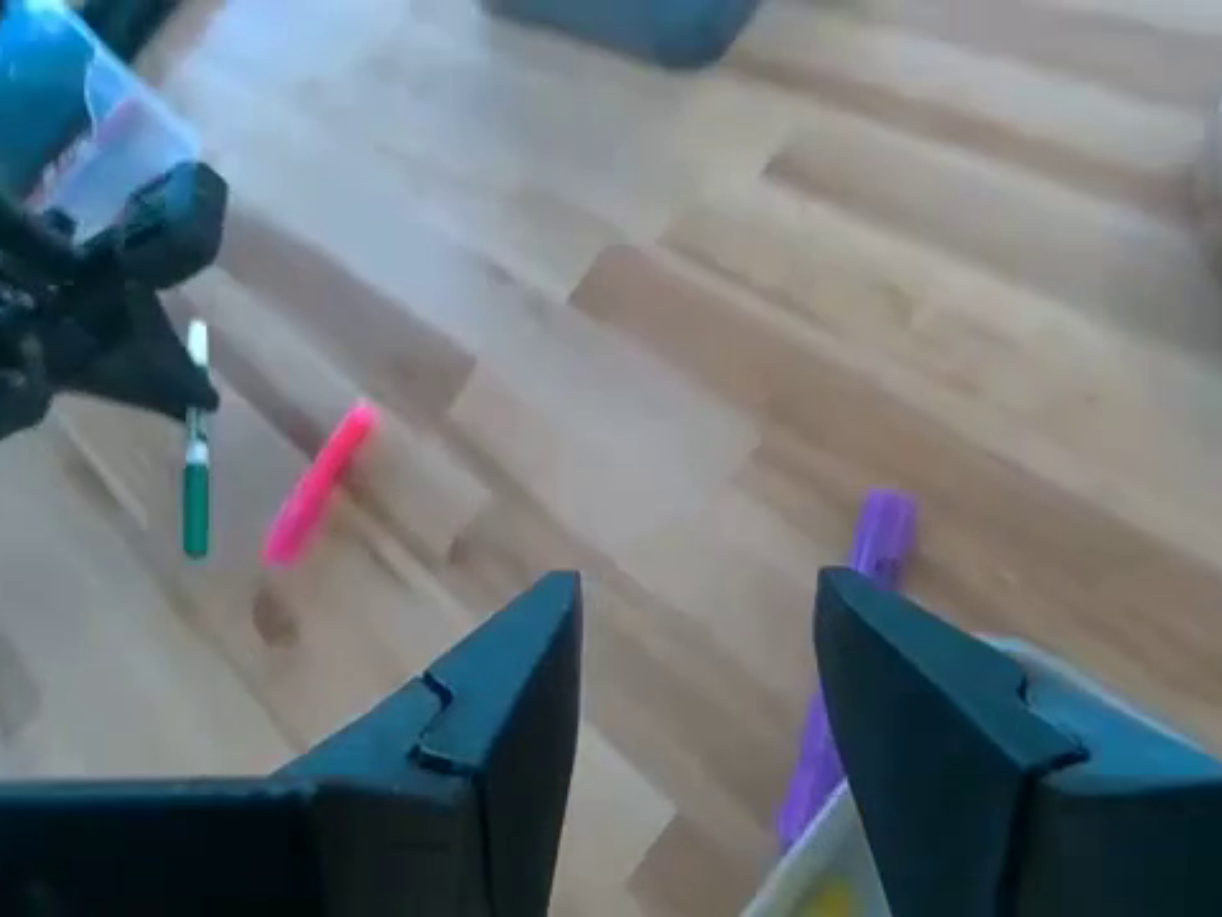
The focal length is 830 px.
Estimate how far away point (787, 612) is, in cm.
29.4
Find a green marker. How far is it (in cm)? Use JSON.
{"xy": [197, 449], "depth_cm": 40.1}
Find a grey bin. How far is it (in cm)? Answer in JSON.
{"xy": [696, 39], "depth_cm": 38.1}
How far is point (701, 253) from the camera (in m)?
0.36
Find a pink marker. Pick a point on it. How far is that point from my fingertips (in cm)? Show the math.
Where the fingertips would meet: pixel (708, 603), depth ≈ 10.9 cm
Pink marker: pixel (299, 518), depth ≈ 38.7 cm
Forward = object depth - fingertip depth = 38.7 - 10.9 = 27.8 cm
Right of the fingertips ≈ -16.4 cm
Down from the fingertips ≈ 0.8 cm
Total distance = √(forward² + right² + down²) = √(27.8² + (-16.4)² + 0.8²) = 32.3 cm
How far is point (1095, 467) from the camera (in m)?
0.27
